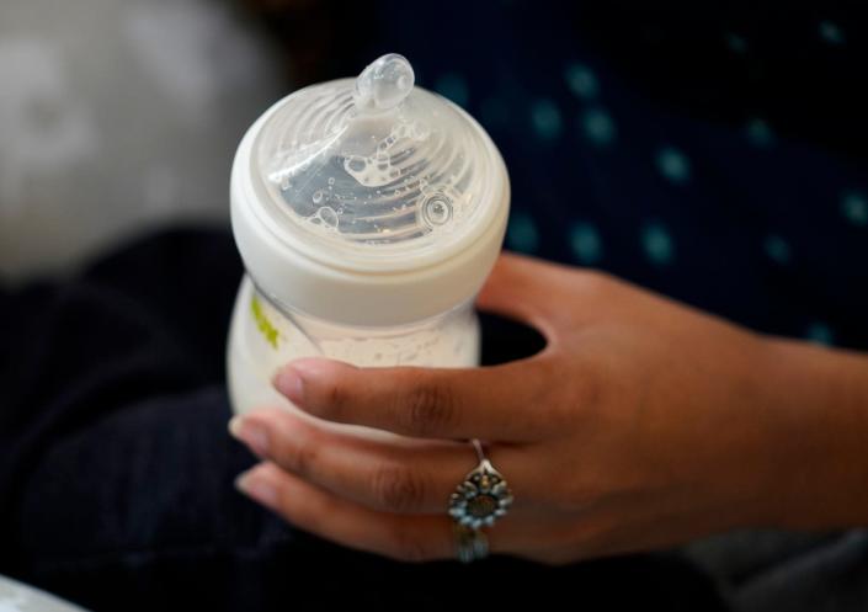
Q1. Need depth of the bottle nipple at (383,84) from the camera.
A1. 34 cm.

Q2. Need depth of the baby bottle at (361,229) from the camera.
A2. 34 cm.

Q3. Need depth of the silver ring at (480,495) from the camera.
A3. 38 cm.

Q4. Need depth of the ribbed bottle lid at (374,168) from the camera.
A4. 35 cm.

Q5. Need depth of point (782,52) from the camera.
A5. 47 cm.

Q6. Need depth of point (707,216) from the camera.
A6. 52 cm.

